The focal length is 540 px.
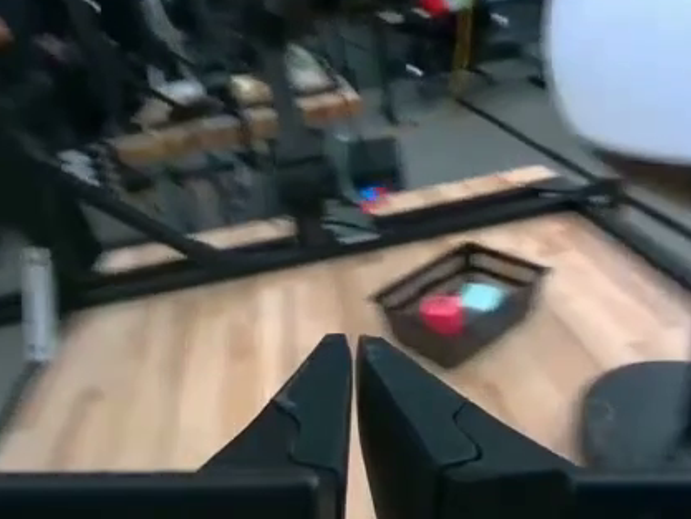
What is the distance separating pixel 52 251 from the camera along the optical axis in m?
0.693

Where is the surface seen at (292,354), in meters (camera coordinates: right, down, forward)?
(-0.058, 0.103, 0.584)

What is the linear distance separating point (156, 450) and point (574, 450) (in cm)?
35.8

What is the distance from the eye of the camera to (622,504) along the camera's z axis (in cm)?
3.6

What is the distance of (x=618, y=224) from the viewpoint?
697 millimetres

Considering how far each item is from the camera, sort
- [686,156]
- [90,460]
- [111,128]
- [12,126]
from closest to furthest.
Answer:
1. [686,156]
2. [90,460]
3. [12,126]
4. [111,128]

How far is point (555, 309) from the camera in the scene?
0.583m

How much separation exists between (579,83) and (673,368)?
28.3cm

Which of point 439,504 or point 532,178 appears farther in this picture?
point 532,178

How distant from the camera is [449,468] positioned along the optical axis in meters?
0.061

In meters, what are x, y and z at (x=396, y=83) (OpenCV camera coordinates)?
(0.438, -1.524, 4.758)

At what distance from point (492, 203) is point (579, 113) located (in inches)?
20.83

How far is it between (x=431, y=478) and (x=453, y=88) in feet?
16.651

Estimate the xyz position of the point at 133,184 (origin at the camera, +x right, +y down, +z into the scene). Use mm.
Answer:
(-693, -243, 1725)

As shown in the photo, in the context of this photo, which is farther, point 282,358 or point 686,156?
point 282,358

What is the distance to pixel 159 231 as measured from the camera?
2.318 ft

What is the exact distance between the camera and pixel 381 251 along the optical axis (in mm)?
758

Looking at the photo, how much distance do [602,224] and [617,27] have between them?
51.7 centimetres

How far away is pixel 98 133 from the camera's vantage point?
1775 millimetres

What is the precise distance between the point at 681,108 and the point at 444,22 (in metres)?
4.650

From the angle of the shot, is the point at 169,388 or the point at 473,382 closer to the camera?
the point at 473,382

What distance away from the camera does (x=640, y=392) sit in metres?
0.430

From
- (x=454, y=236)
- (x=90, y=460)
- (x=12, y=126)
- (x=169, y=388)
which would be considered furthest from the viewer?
(x=454, y=236)
